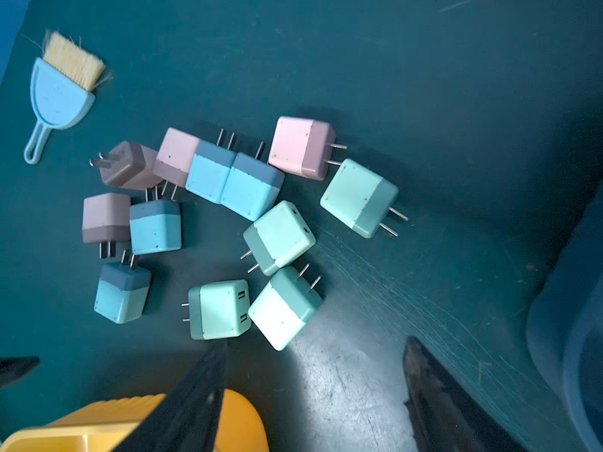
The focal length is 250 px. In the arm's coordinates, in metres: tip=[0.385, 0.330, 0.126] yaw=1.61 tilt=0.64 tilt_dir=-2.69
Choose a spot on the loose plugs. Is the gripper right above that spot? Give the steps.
Loose plugs: pixel (251, 188)
Going straight down, the gripper lands at: (352, 300)
Gap right in the picture ≈ -0.077 m
Gap up in the picture ≈ 0.084 m
Picture right, in the arm's axes = (cos(yaw), sin(yaw)) = (cos(1.61), sin(1.61)) = (-0.039, 0.999)
Picture up, in the arm's axes = (-sin(yaw), cos(yaw)) = (-0.999, -0.039)
Move = gap right × picture right + gap up × picture up = -0.077 × (-0.039, 0.999) + 0.084 × (-0.999, -0.039) = (-0.081, -0.080) m
Target = tip + move = (0.385, 0.330) + (-0.081, -0.080) = (0.304, 0.250) m
Distance to move = √((-0.081)² + (-0.080)²) = 0.114 m
Lined up (within 0.02 m)? 0.114 ≥ 0.02, so no
